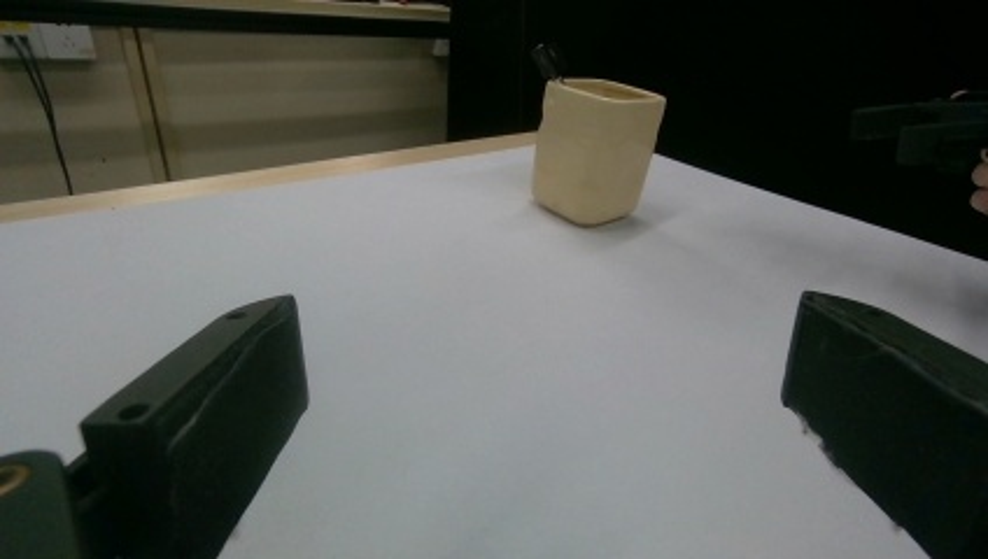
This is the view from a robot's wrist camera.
[INFO] the cream square ceramic cup real width (mm): 101
